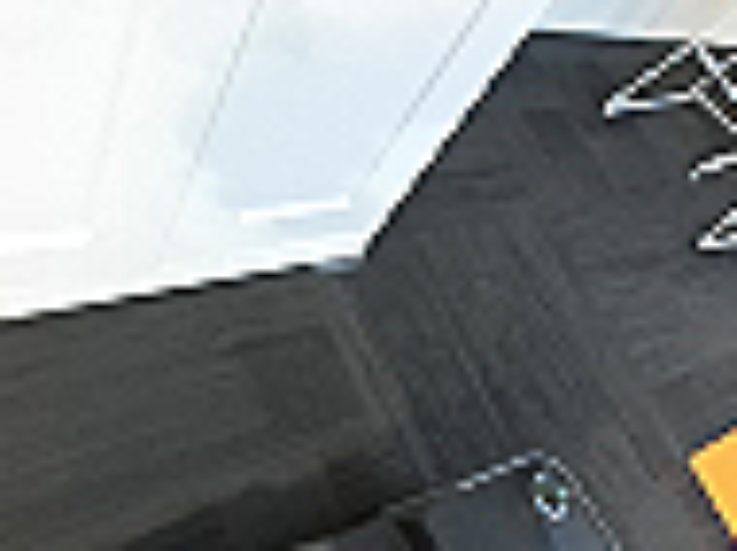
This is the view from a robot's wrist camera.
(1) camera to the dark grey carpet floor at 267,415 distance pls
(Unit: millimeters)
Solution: Roughly 1062 millimeters.
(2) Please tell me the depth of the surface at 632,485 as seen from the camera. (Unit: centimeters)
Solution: About 126.8 centimeters.
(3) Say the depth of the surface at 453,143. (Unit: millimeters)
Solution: That's 1606 millimeters.
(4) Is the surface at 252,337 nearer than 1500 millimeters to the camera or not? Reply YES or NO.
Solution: YES.
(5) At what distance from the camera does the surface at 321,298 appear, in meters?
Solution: Somewhere near 1.222 meters.
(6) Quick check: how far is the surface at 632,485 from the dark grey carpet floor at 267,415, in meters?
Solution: My estimate is 0.701 meters.
